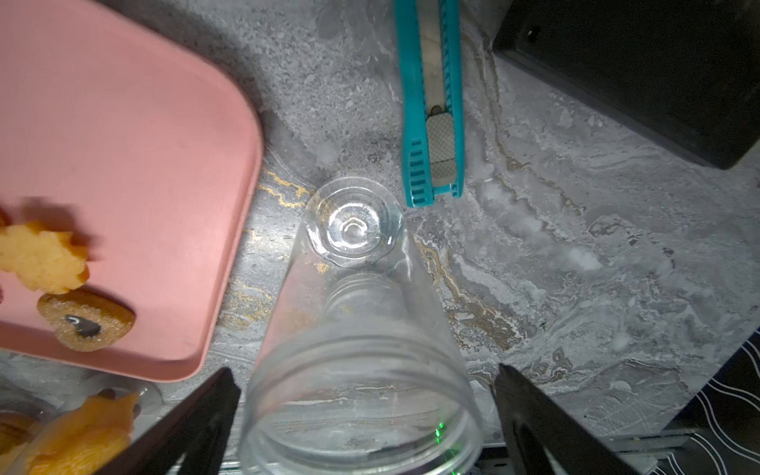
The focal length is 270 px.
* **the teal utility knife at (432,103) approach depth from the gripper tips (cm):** 8.4
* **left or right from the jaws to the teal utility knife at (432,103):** right
